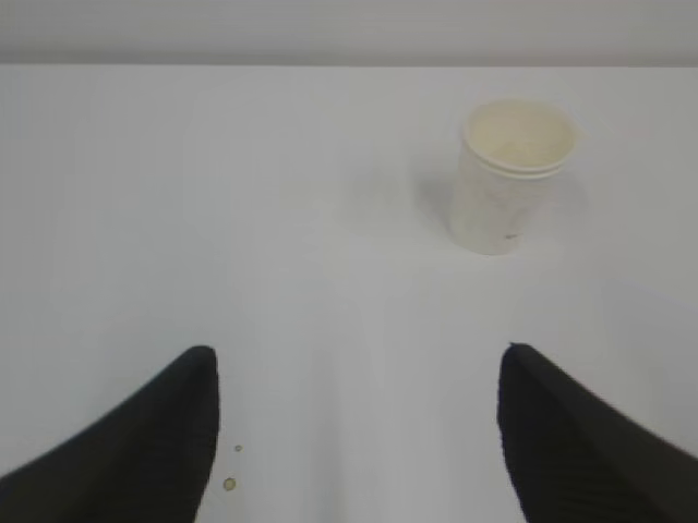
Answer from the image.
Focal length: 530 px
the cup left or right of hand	right
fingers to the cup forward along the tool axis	11 in
